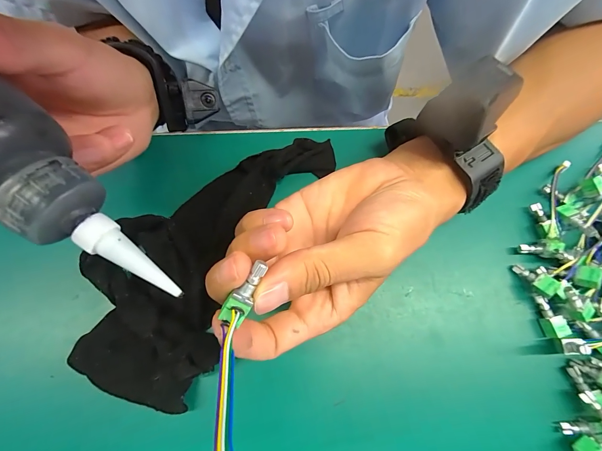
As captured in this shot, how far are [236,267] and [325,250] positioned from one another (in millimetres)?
42

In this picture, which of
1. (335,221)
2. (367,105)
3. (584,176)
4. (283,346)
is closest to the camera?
(283,346)

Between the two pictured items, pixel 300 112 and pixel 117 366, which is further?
pixel 300 112

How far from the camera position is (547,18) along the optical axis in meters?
0.199

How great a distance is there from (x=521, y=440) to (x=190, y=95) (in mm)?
329

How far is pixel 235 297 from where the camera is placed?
0.124 metres

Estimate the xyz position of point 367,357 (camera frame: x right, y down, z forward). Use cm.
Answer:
(4.5, 8.8, 20.0)

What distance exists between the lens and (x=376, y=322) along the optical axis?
0.681 feet

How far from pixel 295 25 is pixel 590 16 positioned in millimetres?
209

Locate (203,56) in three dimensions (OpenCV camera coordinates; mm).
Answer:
(-81, -141, 254)

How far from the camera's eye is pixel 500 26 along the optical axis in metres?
0.199

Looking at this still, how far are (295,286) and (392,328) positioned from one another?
107 millimetres

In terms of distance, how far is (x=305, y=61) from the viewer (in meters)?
0.275

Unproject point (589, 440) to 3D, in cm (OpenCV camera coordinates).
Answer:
(17.1, 12.8, 17.5)

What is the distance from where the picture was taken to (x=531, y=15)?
0.200 meters

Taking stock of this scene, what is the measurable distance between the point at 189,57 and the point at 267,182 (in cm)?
12.6

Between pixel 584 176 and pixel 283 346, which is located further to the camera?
pixel 584 176

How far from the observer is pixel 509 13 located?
0.191m

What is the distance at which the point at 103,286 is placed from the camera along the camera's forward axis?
0.650 feet

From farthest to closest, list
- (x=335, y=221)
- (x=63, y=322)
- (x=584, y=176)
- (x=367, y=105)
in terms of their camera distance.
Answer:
(x=63, y=322) > (x=367, y=105) > (x=584, y=176) > (x=335, y=221)

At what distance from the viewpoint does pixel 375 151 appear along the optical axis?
0.255 metres

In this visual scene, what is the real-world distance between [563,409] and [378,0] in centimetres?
31.4
